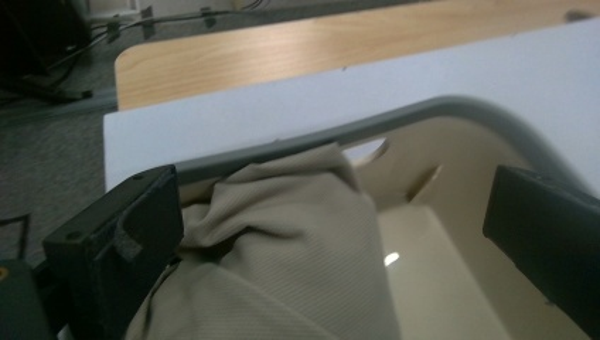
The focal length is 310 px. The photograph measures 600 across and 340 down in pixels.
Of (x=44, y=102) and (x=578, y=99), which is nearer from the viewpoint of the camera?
(x=578, y=99)

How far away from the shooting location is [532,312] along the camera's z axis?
15.8 centimetres

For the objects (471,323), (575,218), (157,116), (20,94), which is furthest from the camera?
(20,94)

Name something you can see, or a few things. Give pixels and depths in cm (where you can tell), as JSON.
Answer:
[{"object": "cloth", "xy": [283, 261]}, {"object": "bin", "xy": [395, 121], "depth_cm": 14.1}]

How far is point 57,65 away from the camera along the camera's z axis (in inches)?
45.11

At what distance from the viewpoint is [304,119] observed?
248 millimetres

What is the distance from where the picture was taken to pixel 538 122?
26.9 centimetres

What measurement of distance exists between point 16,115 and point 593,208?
1413 millimetres

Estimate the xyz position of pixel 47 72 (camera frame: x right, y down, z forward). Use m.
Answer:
(-0.818, -0.315, 0.986)

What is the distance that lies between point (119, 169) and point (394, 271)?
19.6 centimetres

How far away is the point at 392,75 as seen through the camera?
28.4cm

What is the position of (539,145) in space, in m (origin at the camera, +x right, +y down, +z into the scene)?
(0.107, -0.011, 0.136)

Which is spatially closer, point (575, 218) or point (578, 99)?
point (575, 218)

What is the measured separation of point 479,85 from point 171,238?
0.303m

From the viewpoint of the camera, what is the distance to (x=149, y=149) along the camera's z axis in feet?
0.731

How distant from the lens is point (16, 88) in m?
0.963

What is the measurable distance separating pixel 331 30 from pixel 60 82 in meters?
1.222

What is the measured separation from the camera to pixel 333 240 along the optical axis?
11.6 centimetres
